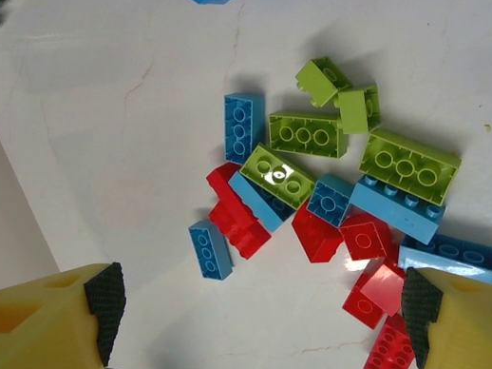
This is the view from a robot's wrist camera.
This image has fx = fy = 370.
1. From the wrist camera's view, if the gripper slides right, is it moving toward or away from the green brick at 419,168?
toward
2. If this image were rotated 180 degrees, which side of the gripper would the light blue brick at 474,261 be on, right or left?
left
